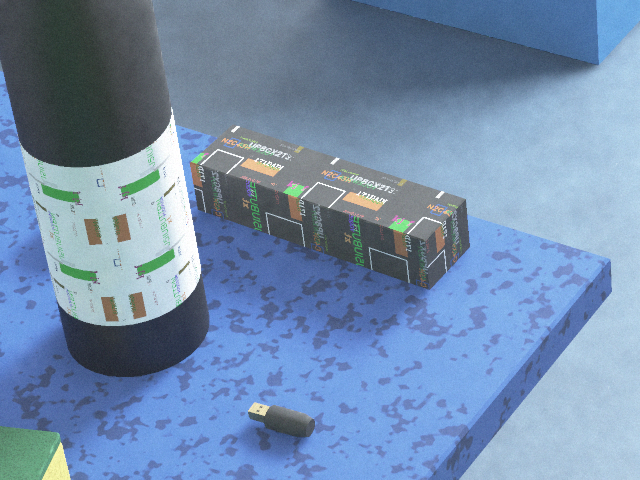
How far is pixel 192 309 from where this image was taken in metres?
1.350

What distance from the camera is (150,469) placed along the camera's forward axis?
128.9 cm

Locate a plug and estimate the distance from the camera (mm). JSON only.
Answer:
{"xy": [282, 419], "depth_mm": 1292}

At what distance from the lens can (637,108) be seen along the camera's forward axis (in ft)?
8.645

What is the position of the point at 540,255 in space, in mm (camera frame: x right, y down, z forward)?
(135, 9, 1400)

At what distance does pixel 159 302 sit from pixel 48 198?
9.4 cm

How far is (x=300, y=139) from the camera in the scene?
265.9 centimetres

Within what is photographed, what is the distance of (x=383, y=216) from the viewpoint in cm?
138.4

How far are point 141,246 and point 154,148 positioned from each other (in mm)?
61

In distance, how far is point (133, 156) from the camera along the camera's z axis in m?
1.262

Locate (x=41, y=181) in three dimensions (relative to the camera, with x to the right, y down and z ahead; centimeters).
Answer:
(-15.6, -3.3, 127.9)

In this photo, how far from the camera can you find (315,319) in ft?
4.514

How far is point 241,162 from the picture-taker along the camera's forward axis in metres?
1.443

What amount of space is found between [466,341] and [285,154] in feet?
0.610

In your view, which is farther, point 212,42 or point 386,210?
point 212,42

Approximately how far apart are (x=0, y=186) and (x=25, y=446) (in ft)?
1.000

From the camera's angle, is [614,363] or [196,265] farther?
[614,363]

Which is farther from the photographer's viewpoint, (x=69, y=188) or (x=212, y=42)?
(x=212, y=42)
